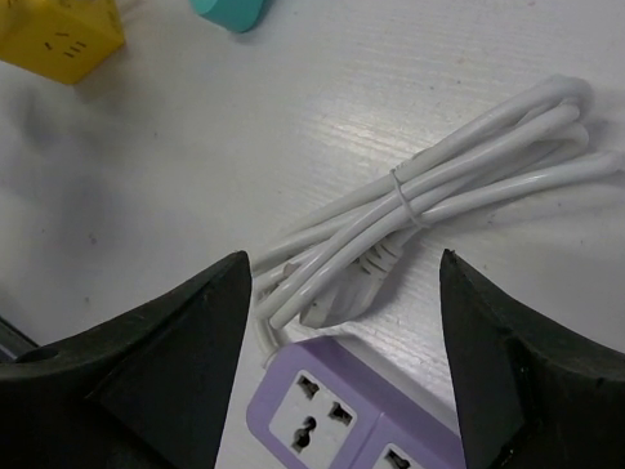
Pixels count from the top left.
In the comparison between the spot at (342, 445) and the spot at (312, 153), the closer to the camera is the spot at (342, 445).
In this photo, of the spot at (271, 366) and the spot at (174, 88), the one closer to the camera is the spot at (271, 366).
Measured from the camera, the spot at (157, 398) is 89 mm away.
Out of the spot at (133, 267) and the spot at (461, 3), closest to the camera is the spot at (461, 3).
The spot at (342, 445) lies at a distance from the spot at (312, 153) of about 145 mm.
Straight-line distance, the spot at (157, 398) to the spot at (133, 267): 260 mm.
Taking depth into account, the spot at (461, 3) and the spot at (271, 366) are 199 mm apart.
